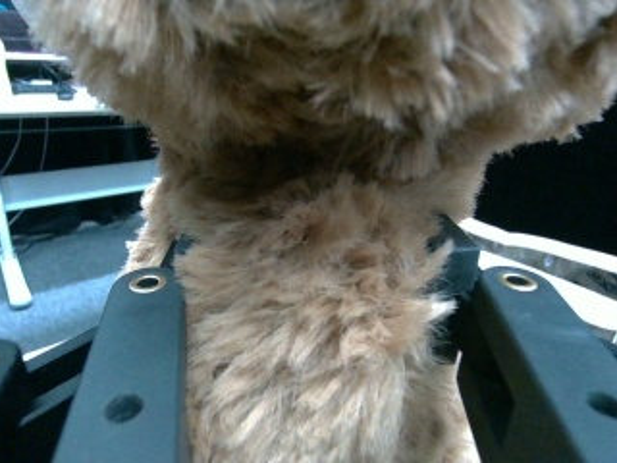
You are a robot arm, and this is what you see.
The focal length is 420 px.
The depth of the spot at column 228, row 436 is 6.6 cm.
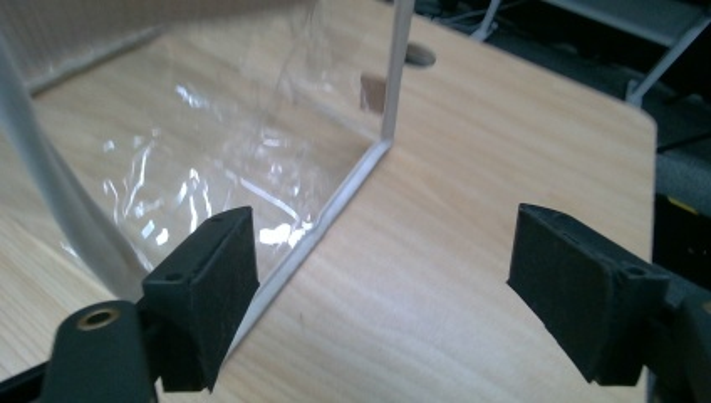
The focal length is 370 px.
The depth of the spot at column 227, row 383 is 17.5 cm.
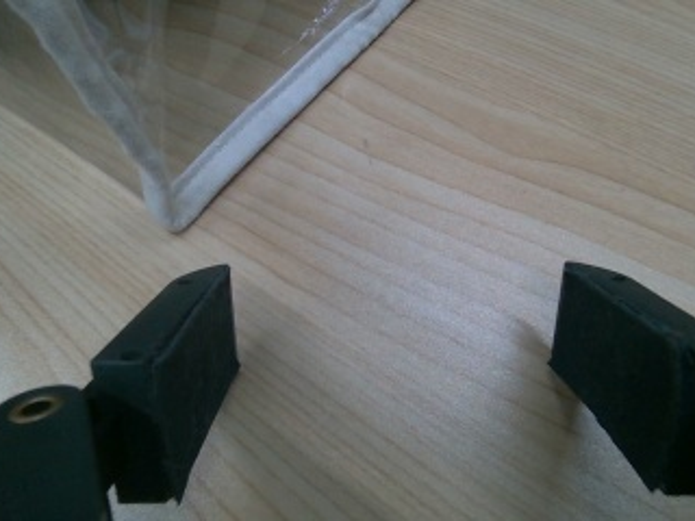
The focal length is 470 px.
The depth of the spot at column 448, row 378 is 10.4 cm.
